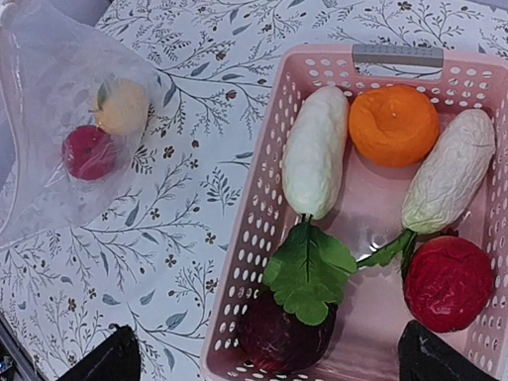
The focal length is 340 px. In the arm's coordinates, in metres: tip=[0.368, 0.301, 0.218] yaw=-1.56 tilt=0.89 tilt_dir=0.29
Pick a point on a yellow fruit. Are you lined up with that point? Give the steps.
Yellow fruit: pixel (120, 104)
Going straight down, the gripper lands at: (347, 317)
Offset right in the image ≈ -0.245 m
Offset up in the image ≈ 0.253 m
Image right, in the arm's axes = (cos(yaw), sin(yaw)) = (cos(-1.56), sin(-1.56)) = (0.011, -1.000)
Image up, in the arm's axes = (-sin(yaw), cos(yaw)) = (1.000, 0.011)
Move = offset right × image right + offset up × image up = -0.245 × (0.011, -1.000) + 0.253 × (1.000, 0.011) = (0.250, 0.248) m
New position = tip + move = (0.368, 0.301) + (0.250, 0.248) = (0.618, 0.549) m
Length of the move = √(0.250² + 0.248²) = 0.352 m
Lined up (within 0.02 m)? 0.352 ≥ 0.02, so no
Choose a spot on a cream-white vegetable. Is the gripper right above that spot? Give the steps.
Cream-white vegetable: pixel (316, 143)
Going straight down, the gripper lands at: (347, 317)
Offset right in the image ≈ -0.006 m
Offset up in the image ≈ 0.143 m
Image right, in the arm's axes = (cos(yaw), sin(yaw)) = (cos(-1.56), sin(-1.56)) = (0.011, -1.000)
Image up, in the arm's axes = (-sin(yaw), cos(yaw)) = (1.000, 0.011)
Move = offset right × image right + offset up × image up = -0.006 × (0.011, -1.000) + 0.143 × (1.000, 0.011) = (0.143, 0.008) m
New position = tip + move = (0.368, 0.301) + (0.143, 0.008) = (0.511, 0.309) m
Length of the move = √(0.143² + 0.008²) = 0.143 m
Lined up (within 0.02 m)? 0.143 ≥ 0.02, so no
